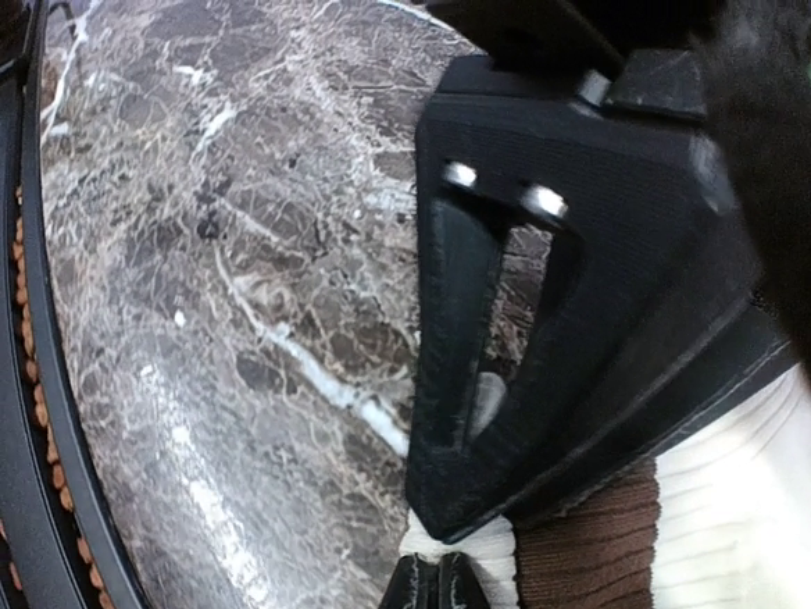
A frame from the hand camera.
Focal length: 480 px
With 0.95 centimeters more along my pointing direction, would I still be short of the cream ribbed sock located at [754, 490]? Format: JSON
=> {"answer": true}
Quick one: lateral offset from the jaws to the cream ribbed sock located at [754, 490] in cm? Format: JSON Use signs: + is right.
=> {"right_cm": 9.6}
